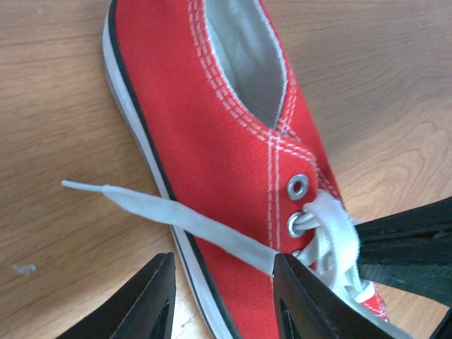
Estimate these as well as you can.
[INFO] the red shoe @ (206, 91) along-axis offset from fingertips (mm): 23
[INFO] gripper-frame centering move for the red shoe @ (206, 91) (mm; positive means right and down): -6, -57
